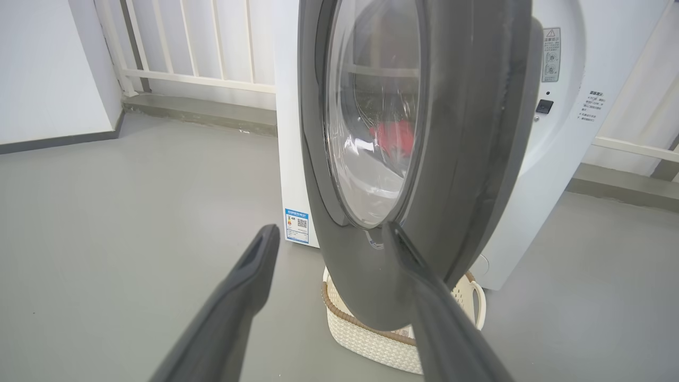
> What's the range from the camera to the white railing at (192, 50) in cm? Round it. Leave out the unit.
139
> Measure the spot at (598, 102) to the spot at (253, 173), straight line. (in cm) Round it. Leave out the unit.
108
